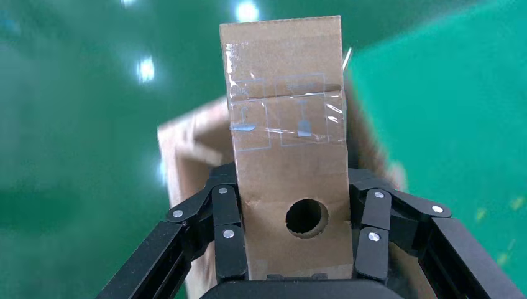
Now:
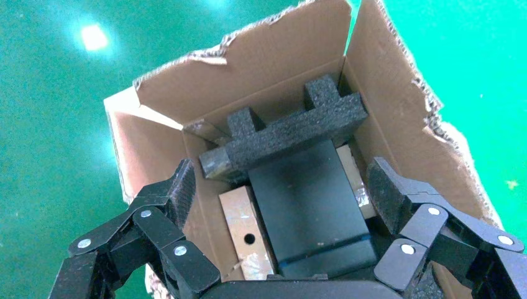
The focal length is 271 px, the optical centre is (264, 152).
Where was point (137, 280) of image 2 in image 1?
hidden
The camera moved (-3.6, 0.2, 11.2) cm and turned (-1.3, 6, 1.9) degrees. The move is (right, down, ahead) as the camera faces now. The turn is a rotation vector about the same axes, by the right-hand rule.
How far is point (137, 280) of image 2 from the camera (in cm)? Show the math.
Same point in image 1: hidden, so can't triangulate
Depth ~ 47.4 cm
